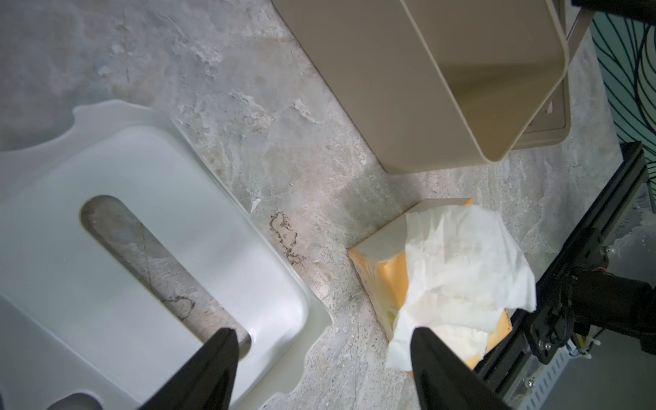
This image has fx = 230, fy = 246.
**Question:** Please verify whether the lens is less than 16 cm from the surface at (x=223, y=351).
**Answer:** yes

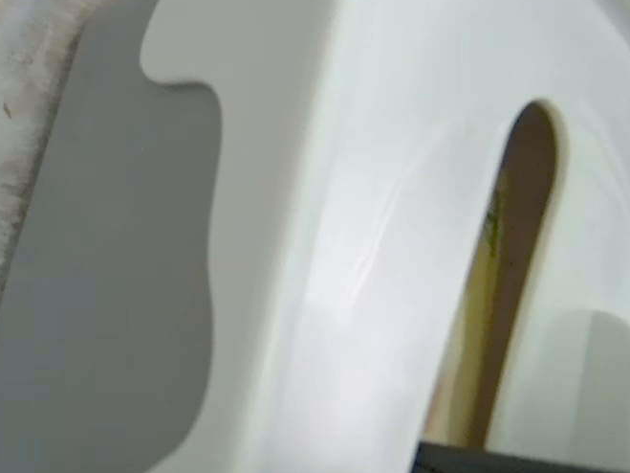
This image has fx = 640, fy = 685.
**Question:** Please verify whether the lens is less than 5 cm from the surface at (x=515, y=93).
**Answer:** no

